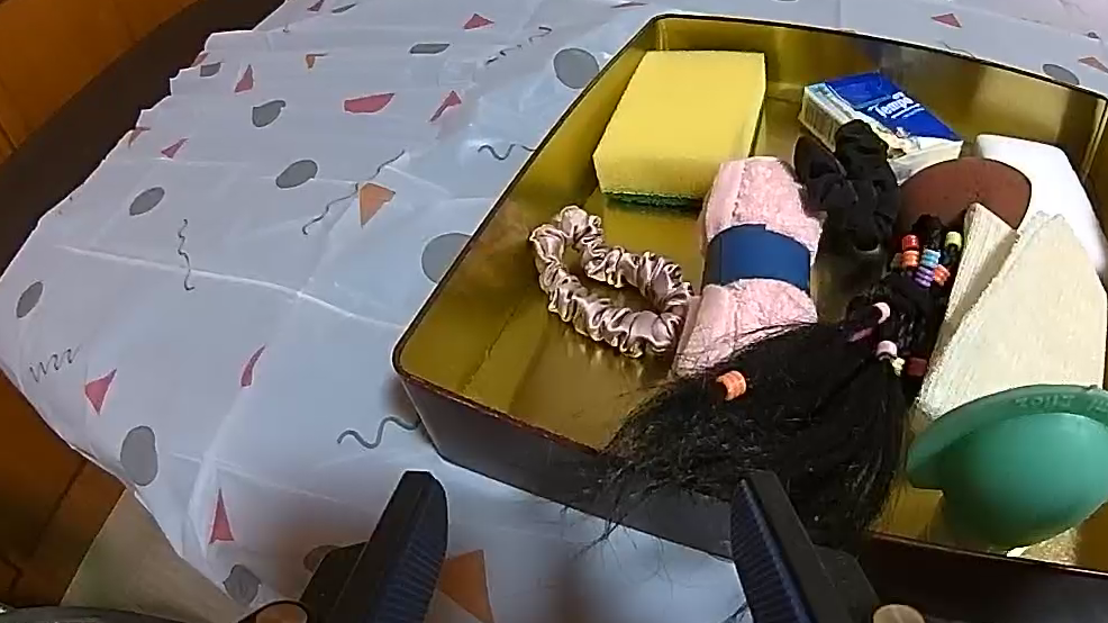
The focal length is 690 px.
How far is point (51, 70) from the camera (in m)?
0.61
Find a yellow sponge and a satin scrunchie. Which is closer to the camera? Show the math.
Yellow sponge: at (680, 124), depth ≈ 32.9 cm
Satin scrunchie: at (609, 280), depth ≈ 29.7 cm
Depths: 29.7 < 32.9
Closer: satin scrunchie
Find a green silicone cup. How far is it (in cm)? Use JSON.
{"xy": [1028, 462], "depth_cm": 14.7}
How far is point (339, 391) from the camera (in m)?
0.28
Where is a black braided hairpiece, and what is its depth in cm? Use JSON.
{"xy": [771, 417], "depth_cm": 17.0}
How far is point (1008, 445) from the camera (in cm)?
14.9
